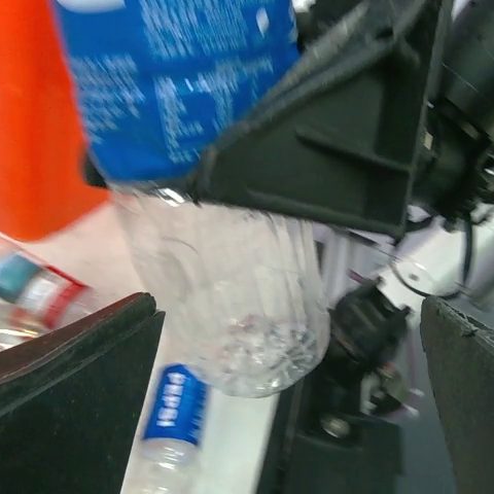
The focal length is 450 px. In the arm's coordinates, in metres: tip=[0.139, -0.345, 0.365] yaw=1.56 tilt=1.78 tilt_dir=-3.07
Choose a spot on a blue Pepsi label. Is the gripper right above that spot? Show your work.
Blue Pepsi label: pixel (181, 391)
Spot straight below the gripper: (272, 330)
Error right in the image ≈ -0.010 m
Error up in the image ≈ 0.146 m (as if seen from straight overhead; perspective puts the point's pixel below the landing spot)
Image right, in the arm's axes = (cos(yaw), sin(yaw)) = (cos(1.56), sin(1.56)) = (0.011, 1.000)
Image up, in the arm's axes = (-sin(yaw), cos(yaw)) = (-1.000, 0.011)
Move = error right × image right + error up × image up = -0.010 × (0.011, 1.000) + 0.146 × (-1.000, 0.011) = (-0.146, -0.008) m
Target = tip + move = (0.139, -0.345) + (-0.146, -0.008) = (-0.007, -0.353) m
Length of the move = √((-0.146)² + (-0.008)²) = 0.146 m
Lined up (within 0.02 m)? 0.146 ≥ 0.02, so no
